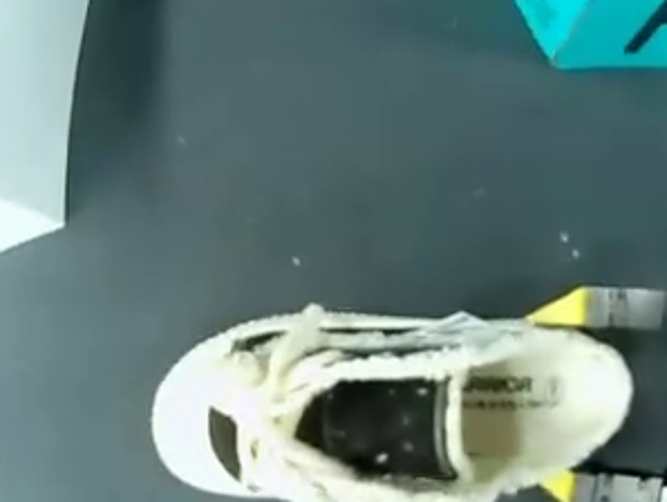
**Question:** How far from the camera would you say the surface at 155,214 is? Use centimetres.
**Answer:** 30.9 centimetres.

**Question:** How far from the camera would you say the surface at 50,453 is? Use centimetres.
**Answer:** 28.3 centimetres.

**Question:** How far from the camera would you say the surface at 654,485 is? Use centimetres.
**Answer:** 17.7 centimetres.

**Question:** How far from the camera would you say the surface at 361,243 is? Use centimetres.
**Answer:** 29.0 centimetres.

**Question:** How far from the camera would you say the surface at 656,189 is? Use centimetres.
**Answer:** 27.9 centimetres.

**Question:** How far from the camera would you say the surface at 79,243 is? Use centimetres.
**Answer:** 31.2 centimetres.

